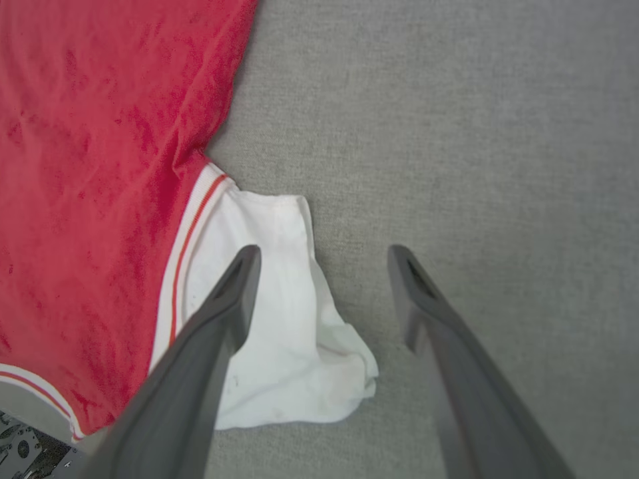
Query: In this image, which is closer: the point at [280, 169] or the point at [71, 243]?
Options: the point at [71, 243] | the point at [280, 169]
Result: the point at [280, 169]
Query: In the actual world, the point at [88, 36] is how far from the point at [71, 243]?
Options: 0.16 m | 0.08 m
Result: 0.16 m
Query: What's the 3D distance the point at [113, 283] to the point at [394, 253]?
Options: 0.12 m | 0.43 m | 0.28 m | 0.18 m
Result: 0.18 m
